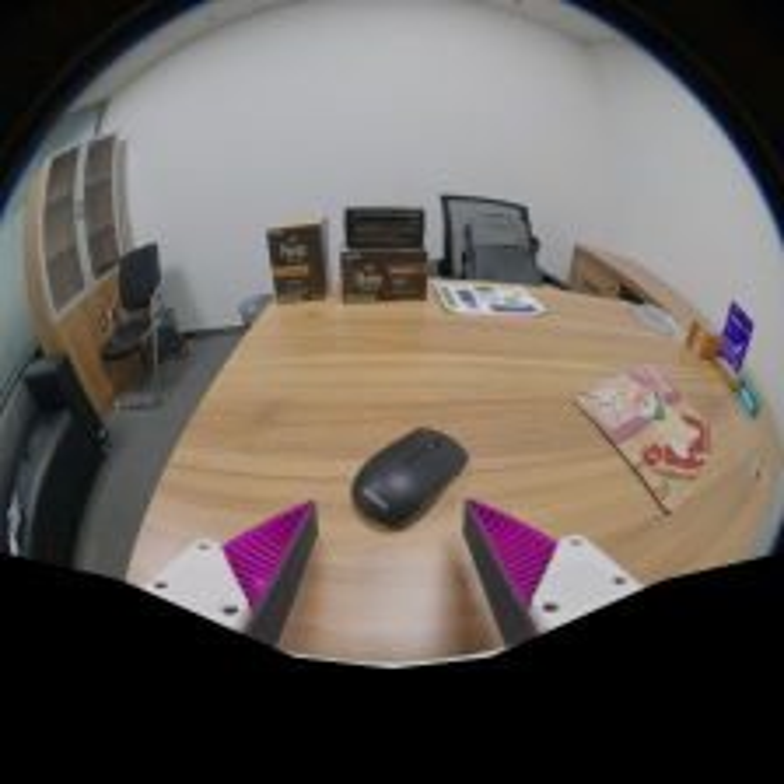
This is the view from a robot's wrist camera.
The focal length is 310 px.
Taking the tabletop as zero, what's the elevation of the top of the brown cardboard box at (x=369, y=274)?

8.7 cm

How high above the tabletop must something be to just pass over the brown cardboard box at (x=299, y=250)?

14.1 cm

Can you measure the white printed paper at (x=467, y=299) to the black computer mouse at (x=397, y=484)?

42.3 cm

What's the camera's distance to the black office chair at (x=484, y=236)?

107.3 cm

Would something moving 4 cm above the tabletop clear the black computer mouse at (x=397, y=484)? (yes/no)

yes

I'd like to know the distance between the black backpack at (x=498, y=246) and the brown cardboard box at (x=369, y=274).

84.3 cm

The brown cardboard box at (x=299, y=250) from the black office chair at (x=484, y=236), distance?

88.9 cm

